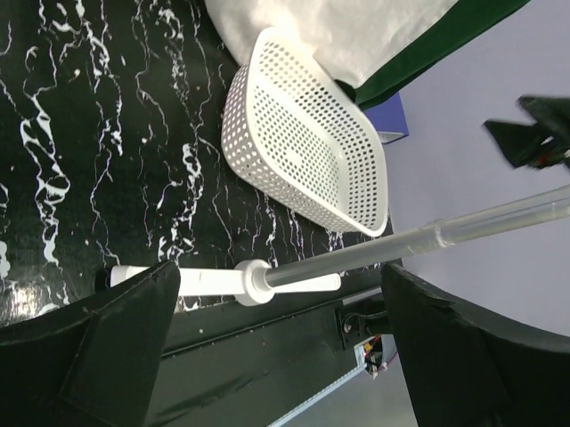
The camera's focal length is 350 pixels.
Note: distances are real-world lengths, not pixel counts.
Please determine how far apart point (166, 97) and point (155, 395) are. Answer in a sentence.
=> Point (166, 97) and point (155, 395) are 337 millimeters apart.
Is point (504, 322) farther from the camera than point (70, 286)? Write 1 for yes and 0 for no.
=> 0
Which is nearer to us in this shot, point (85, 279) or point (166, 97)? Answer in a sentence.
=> Depth-wise, of point (85, 279) and point (166, 97), the nearer is point (85, 279).
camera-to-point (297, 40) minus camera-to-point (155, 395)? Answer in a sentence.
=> With point (155, 395) set to zero depth, point (297, 40) sits at 187 millimeters.
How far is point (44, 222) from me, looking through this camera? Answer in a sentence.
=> Point (44, 222) is at a depth of 301 millimeters.
